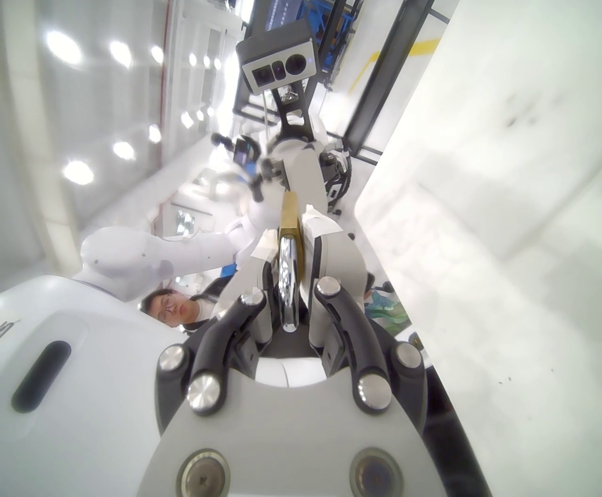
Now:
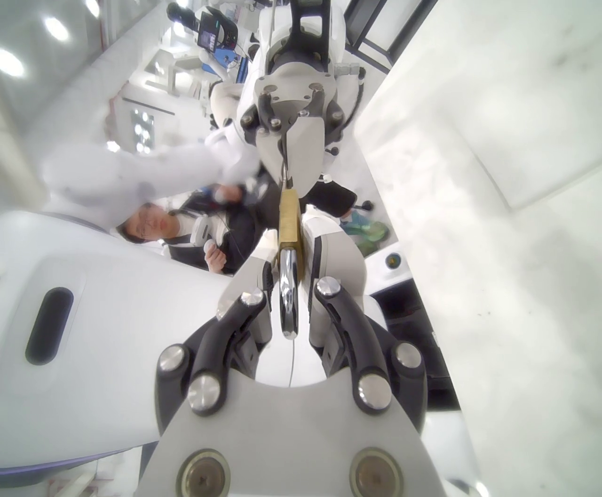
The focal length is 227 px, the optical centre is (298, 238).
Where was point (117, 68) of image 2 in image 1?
[169, 181]
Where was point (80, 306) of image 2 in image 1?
[76, 360]
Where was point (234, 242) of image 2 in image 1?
hidden
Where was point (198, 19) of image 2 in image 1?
[234, 143]
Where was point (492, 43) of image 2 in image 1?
[455, 122]
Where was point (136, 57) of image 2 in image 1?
[185, 172]
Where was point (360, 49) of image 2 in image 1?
[359, 153]
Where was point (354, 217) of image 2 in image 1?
[375, 298]
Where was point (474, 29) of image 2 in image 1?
[440, 116]
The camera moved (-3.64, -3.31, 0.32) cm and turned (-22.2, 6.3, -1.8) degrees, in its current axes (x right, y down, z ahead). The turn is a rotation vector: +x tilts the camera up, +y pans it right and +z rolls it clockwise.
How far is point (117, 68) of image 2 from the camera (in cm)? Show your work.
In image 1: (169, 181)
Lens distortion: too large to triangulate
Depth: about 366.2 cm
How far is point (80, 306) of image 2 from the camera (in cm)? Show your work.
In image 1: (76, 360)
Lens distortion: too large to triangulate
Depth: about 20.7 cm
